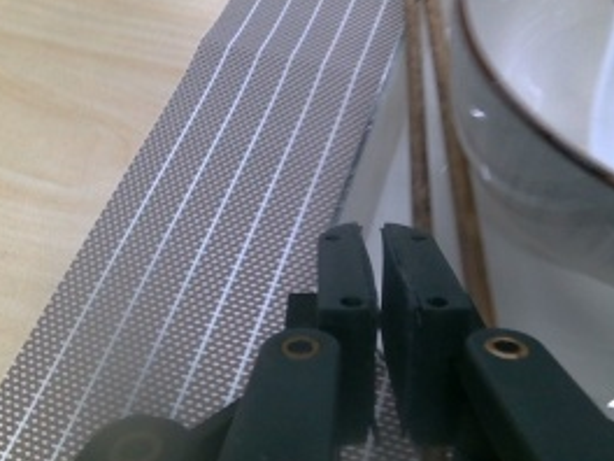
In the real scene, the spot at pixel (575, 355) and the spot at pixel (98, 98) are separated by 0.181 meters, point to point.
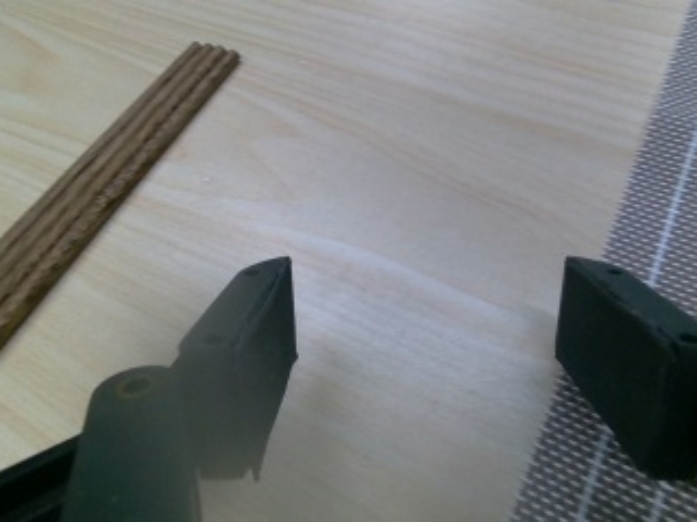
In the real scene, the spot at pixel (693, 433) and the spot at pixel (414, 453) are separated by 0.056 meters, point to point.
